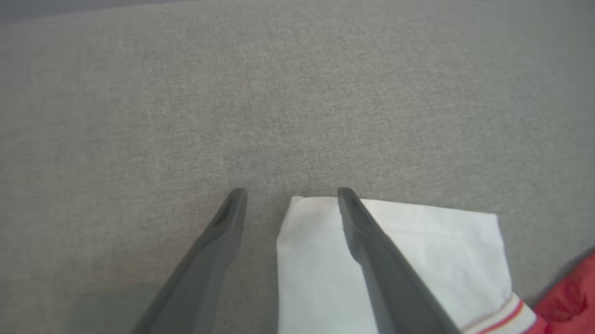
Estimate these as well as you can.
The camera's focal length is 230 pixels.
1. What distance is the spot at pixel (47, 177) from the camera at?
8.9 cm
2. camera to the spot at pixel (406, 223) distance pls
12.5 cm
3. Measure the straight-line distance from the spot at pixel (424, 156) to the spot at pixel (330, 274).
8.9 cm
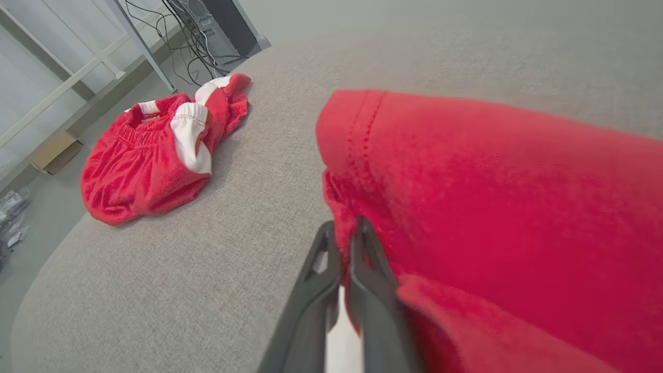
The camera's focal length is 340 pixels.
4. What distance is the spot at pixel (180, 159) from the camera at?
23.2 cm
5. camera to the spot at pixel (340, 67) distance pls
29.2 cm
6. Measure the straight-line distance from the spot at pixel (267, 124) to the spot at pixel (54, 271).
25.8 cm
